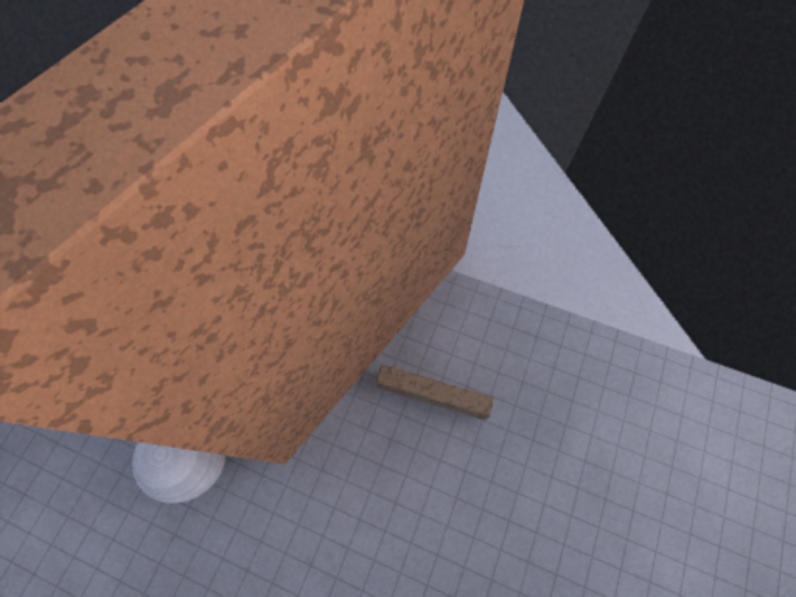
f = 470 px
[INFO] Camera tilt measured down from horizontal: 69°
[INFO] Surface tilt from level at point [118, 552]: 0°
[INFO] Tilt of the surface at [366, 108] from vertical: 0°
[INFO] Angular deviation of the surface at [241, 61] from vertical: 90°
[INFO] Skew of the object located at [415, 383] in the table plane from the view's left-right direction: 17°
